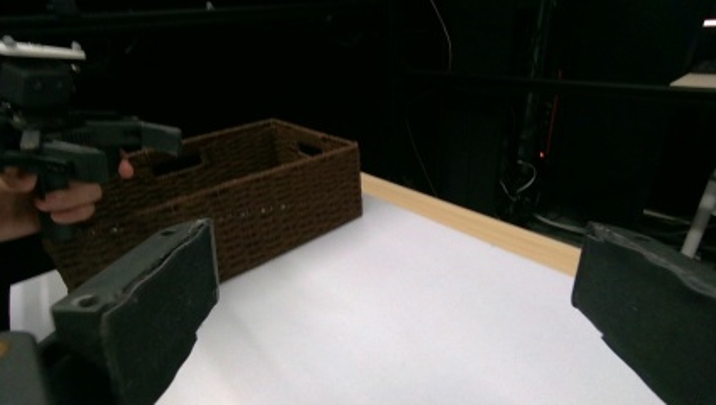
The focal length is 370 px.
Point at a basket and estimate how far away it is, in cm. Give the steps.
Pixel: (244, 198)
Endpoints: (46, 249), (359, 171)
Size in the image = sqrt((359 - 46)^2 + (249 - 171)^2) = 323 px
Actual size: about 37.2 cm
Distance from the camera = focal length * actual size / size in the image = 370 * 37.2 / 323 = 42.6 cm
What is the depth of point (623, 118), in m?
1.26
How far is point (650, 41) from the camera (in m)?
1.17
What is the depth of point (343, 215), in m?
0.56
